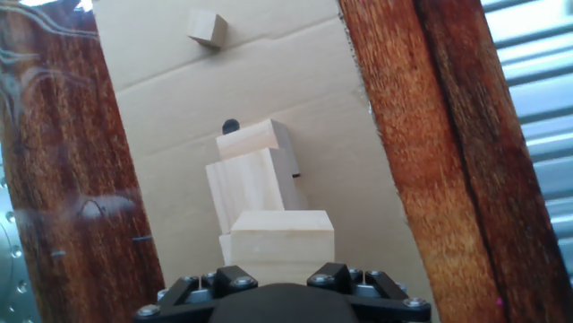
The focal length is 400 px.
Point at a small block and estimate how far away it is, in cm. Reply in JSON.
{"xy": [208, 25], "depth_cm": 43.8}
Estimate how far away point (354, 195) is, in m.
0.434
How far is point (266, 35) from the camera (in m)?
0.456
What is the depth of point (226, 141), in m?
0.403
